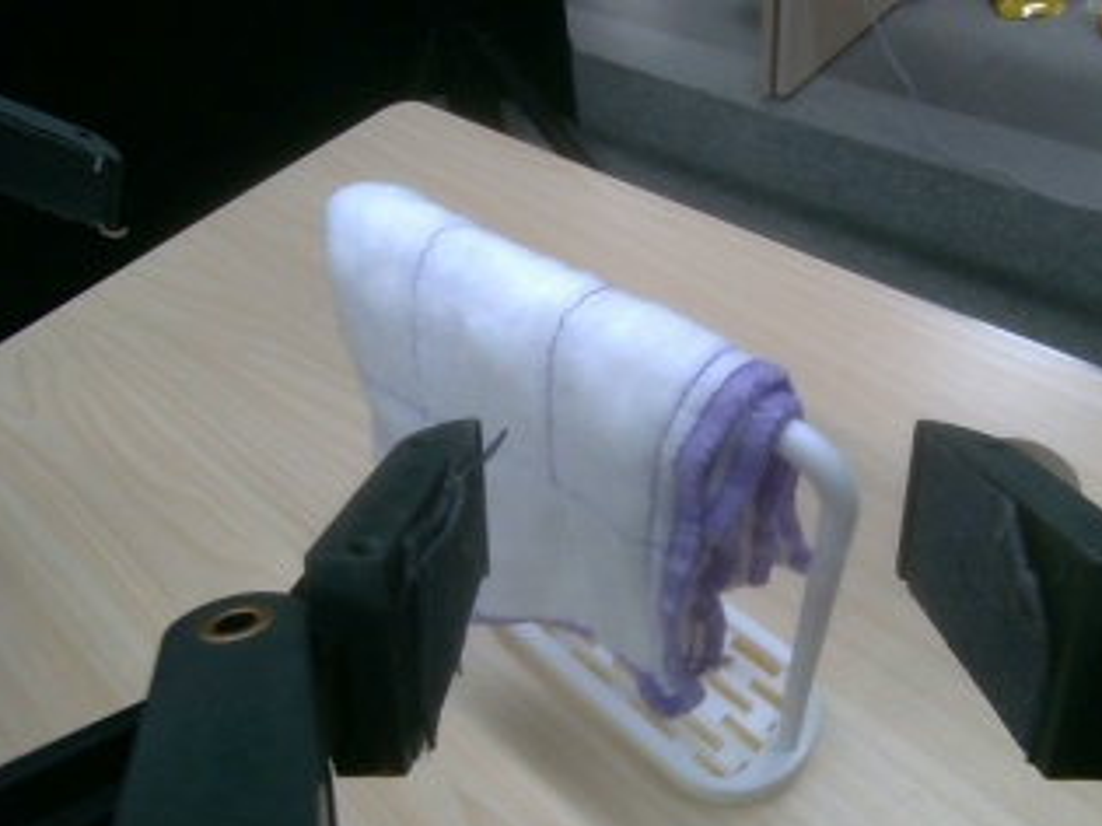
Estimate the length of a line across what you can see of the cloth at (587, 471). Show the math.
Actual size: about 12.4 cm
Edge pixels: (352, 349), (771, 567)
Apparent size = sqrt((771 - 352)^2 + (567 - 349)^2) = 472 px
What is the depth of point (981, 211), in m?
1.416
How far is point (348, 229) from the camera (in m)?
0.189
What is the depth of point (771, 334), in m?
0.422
